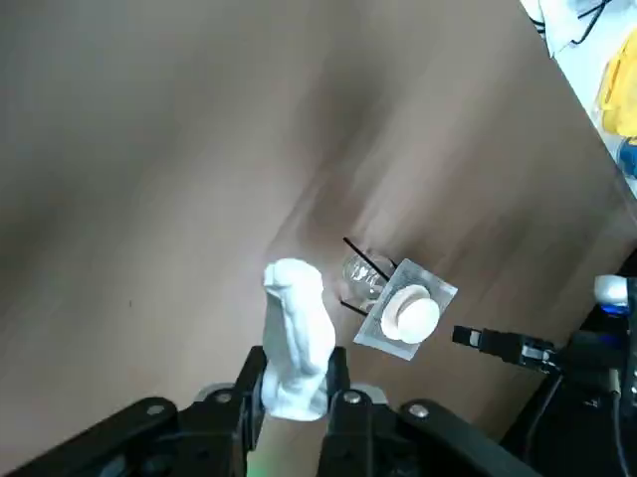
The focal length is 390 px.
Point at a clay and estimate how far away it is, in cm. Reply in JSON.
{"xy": [297, 337], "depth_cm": 13.5}
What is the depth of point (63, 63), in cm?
35.4
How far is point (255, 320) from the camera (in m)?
0.548
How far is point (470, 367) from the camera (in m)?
0.835
